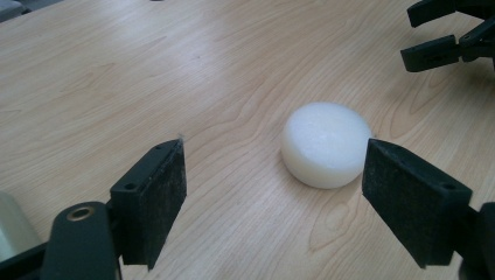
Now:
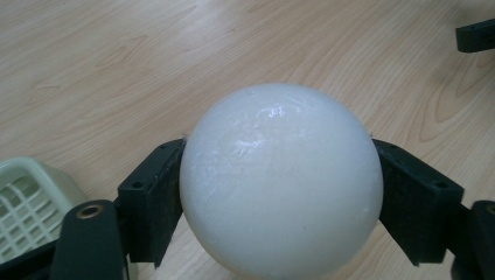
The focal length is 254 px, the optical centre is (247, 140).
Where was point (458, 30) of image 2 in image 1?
[402, 52]
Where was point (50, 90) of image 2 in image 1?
[11, 114]
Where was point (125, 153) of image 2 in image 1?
[76, 174]
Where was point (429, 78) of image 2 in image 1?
[383, 98]
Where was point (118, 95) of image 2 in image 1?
[78, 117]
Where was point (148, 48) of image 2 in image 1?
[115, 74]
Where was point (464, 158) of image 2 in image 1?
hidden
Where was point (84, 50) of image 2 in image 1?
[52, 77]
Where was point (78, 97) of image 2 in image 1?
[38, 120]
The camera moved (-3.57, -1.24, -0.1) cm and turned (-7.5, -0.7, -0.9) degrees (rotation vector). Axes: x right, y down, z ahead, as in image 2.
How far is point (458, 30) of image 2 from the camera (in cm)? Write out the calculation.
In image 1: (402, 52)
Lens distortion: small
Corrected for the turn = (402, 52) rotated by (7.5, 0.7, 0.9) degrees = (417, 15)
Disparity in x = 417 − 458 = -41 px
Pixels from centre = 417 − 247 = 170 px
Depth = (focal length × move right − pixels from centre × move ahead) ÷ disparity = (254 × (-3.57) − 170 × (-0.1)) ÷ (-41) = (-906.78 − (-17)) ÷ (-41) = -889.78 ÷ (-41) = 21.7 cm
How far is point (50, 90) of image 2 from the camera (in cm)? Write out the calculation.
In image 1: (11, 114)
Lens distortion: small
Corrected for the turn = (11, 114) rotated by (7.5, 0.7, 0.9) degrees = (12, 76)
Disparity in x = 12 − 50 = -38 px
Pixels from centre = 12 − 247 = -235 px
Depth = (focal length × move right − pixels from centre × move ahead) ÷ disparity = (254 × (-3.57) − (-235) × (-0.1)) ÷ (-38) = (-906.78 − 23.5) ÷ (-38) = -930.28 ÷ (-38) = 24.5 cm
